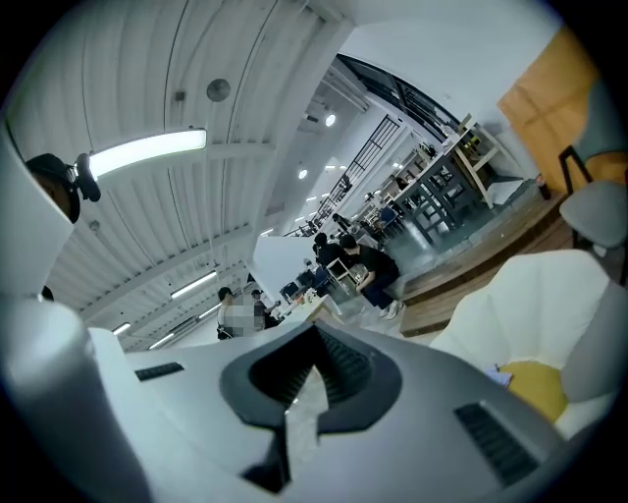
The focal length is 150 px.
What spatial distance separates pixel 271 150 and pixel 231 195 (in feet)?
2.704

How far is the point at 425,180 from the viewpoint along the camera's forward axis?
1.182 m

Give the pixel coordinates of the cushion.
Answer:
(539, 384)

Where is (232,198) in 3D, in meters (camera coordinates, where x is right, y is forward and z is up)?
(-1.200, 1.873, 0.759)

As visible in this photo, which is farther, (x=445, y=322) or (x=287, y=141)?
(x=287, y=141)

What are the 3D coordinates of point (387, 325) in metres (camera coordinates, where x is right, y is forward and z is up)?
(0.676, 1.256, -0.702)

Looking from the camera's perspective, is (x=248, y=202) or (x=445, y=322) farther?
(x=248, y=202)

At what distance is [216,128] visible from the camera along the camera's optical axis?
0.990 m

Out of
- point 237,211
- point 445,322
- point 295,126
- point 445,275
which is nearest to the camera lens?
point 445,322

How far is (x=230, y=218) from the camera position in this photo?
7.043 ft

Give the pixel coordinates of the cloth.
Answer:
(500, 373)

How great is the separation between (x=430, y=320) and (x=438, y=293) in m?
0.253

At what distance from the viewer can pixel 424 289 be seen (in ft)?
3.321

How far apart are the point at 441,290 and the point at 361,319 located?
3.558ft

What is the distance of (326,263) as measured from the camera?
213.3 cm

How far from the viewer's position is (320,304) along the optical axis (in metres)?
1.399

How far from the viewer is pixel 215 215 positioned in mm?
1875

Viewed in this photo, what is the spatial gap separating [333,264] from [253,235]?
172.5 cm

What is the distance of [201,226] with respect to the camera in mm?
1810
